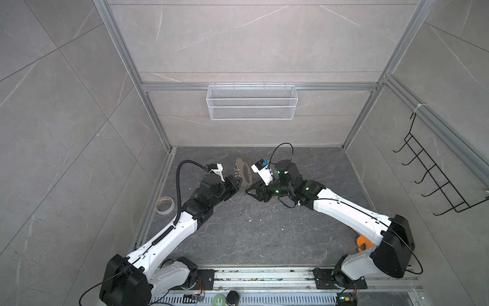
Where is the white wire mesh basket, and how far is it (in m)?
(270, 104), 0.897 m
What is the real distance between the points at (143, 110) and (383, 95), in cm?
125.2
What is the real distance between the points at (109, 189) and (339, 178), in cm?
113.5
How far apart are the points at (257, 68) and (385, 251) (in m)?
0.832
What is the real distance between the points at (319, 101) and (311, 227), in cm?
66.2
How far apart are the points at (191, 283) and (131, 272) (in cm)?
30.5
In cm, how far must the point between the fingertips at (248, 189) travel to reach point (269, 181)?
10.9
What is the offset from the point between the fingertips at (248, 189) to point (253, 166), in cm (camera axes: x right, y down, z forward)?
1.9, -9.1, -6.9
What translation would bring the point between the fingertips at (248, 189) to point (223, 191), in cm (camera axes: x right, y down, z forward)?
-8.2, -0.8, -12.5
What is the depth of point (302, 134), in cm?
119.5
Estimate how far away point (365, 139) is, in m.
1.066
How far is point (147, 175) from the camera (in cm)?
102.6
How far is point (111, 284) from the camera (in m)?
0.402
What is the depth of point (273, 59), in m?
0.842
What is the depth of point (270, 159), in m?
0.648
